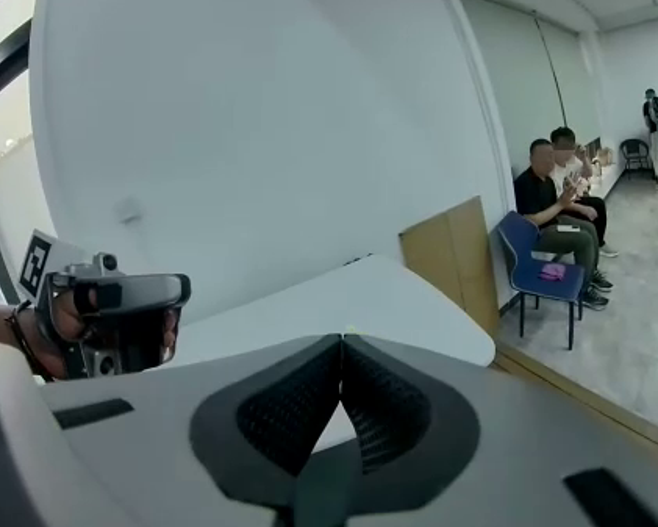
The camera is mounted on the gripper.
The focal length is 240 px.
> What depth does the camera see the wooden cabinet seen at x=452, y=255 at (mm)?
1250
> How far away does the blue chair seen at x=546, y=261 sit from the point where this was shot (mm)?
1241
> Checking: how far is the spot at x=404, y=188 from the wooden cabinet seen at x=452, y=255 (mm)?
506
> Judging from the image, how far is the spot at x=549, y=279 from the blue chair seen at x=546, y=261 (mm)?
182
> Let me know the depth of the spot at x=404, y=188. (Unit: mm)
1072
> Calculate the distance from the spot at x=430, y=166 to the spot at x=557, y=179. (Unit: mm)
1162
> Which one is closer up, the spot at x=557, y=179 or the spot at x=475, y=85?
spot at x=475, y=85
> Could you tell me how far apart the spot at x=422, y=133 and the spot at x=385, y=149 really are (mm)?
246
